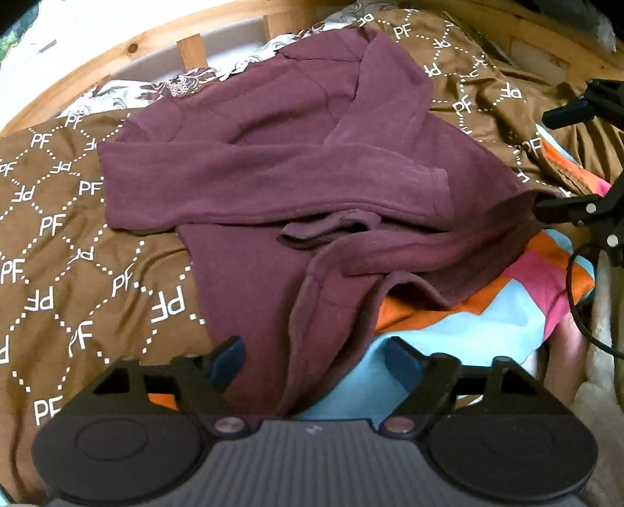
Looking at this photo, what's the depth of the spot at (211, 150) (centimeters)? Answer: Roughly 28.7 centimeters from the viewpoint.
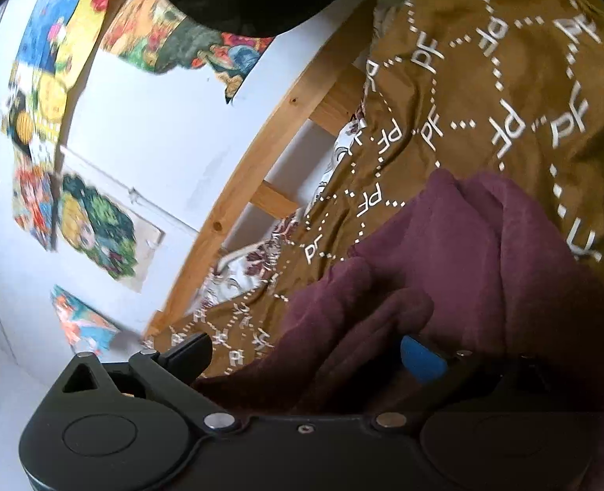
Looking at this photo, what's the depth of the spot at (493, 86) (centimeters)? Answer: Roughly 14.7 centimeters from the viewpoint.
